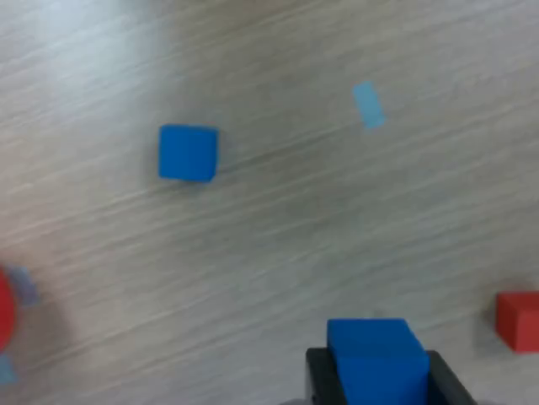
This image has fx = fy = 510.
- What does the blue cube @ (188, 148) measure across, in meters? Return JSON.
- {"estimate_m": 0.028}
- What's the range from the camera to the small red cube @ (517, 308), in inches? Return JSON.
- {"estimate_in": 10.8}
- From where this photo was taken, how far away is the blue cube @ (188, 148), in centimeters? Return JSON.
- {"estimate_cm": 24.8}
